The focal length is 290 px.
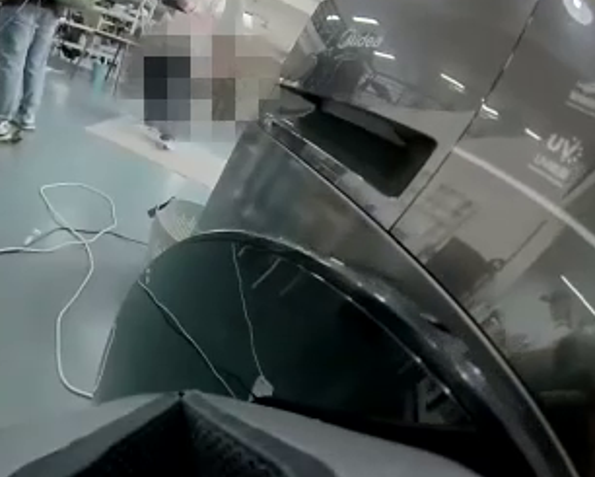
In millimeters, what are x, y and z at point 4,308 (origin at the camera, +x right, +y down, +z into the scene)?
(-783, 202, 519)

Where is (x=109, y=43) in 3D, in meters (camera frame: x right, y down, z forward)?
(-2.582, -3.078, 3.340)

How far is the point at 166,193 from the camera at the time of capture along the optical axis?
1666mm

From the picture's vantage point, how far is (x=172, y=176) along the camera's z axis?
6.351 feet

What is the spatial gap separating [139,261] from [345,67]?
1.100 metres

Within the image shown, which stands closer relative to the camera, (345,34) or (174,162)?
(345,34)

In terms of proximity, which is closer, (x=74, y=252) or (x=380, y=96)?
(x=380, y=96)

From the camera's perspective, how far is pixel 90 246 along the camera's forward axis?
93.1 centimetres

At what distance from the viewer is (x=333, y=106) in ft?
0.623

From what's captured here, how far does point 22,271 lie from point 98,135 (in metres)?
1.634

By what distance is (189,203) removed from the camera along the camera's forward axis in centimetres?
103.6

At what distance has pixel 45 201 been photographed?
0.938 meters

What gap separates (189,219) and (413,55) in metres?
1.025

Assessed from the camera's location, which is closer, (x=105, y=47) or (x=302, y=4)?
(x=105, y=47)

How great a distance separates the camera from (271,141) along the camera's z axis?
239mm

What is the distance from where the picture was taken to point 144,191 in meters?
1.526

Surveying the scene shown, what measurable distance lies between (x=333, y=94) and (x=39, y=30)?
74.59 inches
